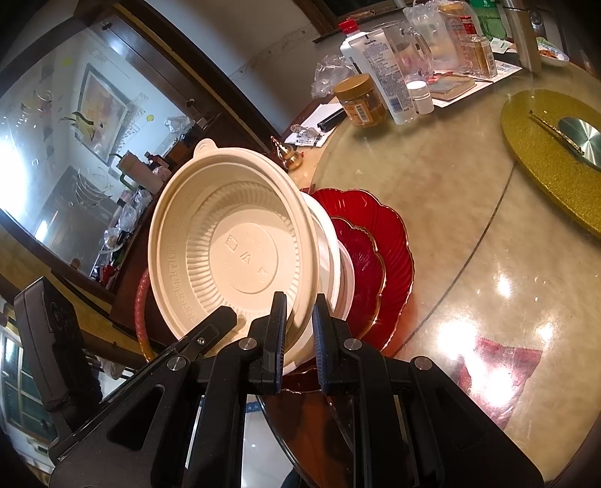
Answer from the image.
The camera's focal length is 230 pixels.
Report the depth value at the spot at pixel [244, 61]. Give it in cm. Digits only. -> 126.0
How much is the distance from the spot at pixel [244, 61] to the spot at pixel [303, 158]? Give it in cm. Digits only. -> 145.4
nearer the camera? the spot at pixel [219, 146] or the spot at pixel [314, 171] -> spot at pixel [314, 171]
How far does the camera sit from the spot at pixel [148, 288]? Give it in cm. Digits only. -> 78.7
Can you see whether the spot at pixel [303, 158] or the spot at pixel [181, 357] is farther from the camera? -> spot at pixel [303, 158]
I'd like the distance from the camera to the spot at pixel [218, 250]. Give it in cm. Digits only. -> 19.0
How far are the spot at pixel [219, 146] and the spot at pixel [181, 357] from each other? Give it in cm. Digits only. -> 135.1
